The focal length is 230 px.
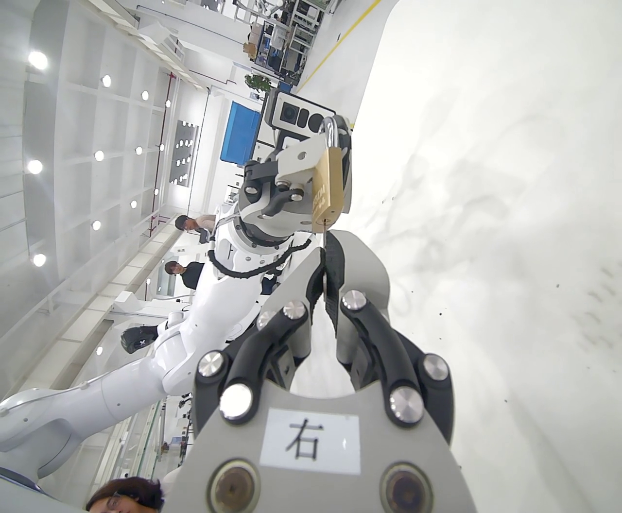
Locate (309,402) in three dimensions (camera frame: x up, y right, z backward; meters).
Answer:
(-0.042, -0.002, -0.061)

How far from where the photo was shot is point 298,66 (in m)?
4.948

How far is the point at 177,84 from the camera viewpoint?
17.661 ft

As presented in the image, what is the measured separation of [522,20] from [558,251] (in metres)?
0.205

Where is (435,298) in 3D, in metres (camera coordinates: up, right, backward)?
(-0.050, 0.119, -0.231)

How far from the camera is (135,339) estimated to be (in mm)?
1628

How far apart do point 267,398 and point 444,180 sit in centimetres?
25.9

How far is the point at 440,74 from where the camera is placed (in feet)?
0.877

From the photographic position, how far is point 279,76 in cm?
492.4

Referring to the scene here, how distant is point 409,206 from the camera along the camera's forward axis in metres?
0.288

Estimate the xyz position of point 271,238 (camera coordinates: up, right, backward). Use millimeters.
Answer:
(9, -45, -240)

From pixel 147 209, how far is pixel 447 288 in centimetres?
713.1

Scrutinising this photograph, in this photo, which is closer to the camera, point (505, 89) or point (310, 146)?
point (310, 146)

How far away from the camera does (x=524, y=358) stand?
0.151 metres

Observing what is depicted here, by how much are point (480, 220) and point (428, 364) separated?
0.177m

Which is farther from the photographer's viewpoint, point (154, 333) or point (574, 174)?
point (154, 333)

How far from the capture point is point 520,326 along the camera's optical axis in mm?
157

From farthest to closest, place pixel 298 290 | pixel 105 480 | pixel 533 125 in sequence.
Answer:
pixel 105 480 > pixel 533 125 > pixel 298 290

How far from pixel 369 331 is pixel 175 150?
7200 millimetres

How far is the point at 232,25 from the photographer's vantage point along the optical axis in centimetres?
432.7

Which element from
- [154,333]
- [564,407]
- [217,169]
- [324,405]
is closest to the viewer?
[324,405]

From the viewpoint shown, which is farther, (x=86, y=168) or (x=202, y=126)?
(x=202, y=126)

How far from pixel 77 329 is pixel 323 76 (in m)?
6.196
